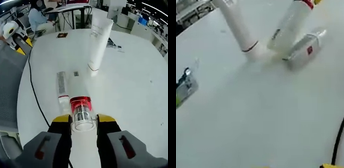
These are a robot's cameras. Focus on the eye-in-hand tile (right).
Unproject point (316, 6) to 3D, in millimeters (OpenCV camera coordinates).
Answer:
(180, -271, 475)

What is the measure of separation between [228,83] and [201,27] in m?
0.611

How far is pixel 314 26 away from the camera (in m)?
0.377

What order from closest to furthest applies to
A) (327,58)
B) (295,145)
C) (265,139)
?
(295,145) → (265,139) → (327,58)

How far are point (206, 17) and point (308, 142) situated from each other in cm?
100.3

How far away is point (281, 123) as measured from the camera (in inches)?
8.60

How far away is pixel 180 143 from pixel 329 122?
270 millimetres

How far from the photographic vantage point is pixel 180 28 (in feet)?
11.397

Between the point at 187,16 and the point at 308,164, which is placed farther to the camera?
the point at 187,16

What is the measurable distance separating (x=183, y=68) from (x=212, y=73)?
17.9cm

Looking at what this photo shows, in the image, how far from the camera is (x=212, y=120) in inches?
10.86

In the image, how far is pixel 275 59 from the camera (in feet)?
1.076

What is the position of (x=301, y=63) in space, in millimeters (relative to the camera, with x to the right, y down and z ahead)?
(77, -39, 289)

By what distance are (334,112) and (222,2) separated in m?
0.264

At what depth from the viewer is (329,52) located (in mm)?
284

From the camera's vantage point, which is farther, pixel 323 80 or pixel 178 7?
pixel 178 7

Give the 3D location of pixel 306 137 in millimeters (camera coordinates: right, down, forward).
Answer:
(57, 68, 188)

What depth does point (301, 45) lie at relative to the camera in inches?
11.02

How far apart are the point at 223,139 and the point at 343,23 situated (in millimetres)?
380

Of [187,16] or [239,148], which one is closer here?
[239,148]

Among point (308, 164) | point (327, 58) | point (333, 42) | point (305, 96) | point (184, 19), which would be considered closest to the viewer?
point (308, 164)

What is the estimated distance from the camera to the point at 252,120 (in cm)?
24.1

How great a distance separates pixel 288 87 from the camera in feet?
0.850
